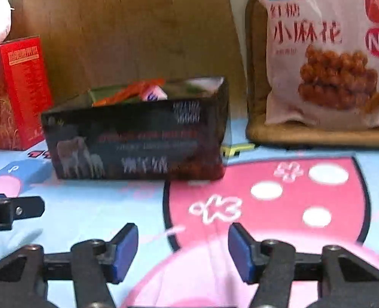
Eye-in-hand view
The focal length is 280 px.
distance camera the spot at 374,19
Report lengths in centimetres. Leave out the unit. 27.8
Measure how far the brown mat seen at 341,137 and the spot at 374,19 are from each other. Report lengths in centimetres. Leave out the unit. 16.5
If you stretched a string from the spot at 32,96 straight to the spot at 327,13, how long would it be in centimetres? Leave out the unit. 49.2
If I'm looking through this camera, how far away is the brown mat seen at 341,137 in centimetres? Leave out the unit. 30.2
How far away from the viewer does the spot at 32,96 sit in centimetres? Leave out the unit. 45.2
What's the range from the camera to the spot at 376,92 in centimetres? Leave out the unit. 30.5
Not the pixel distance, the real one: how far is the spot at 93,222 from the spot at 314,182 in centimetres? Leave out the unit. 20.3
